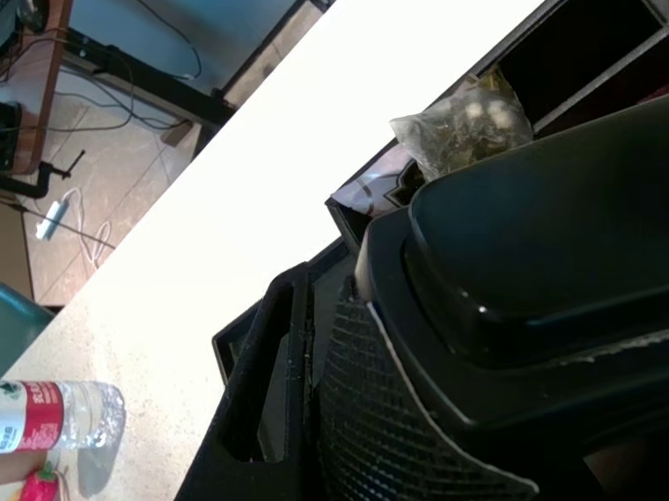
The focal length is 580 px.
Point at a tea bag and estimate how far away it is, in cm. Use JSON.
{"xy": [464, 127], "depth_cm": 23.8}
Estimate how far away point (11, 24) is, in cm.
98.2
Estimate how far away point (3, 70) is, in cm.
101.8
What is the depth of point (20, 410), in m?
0.490
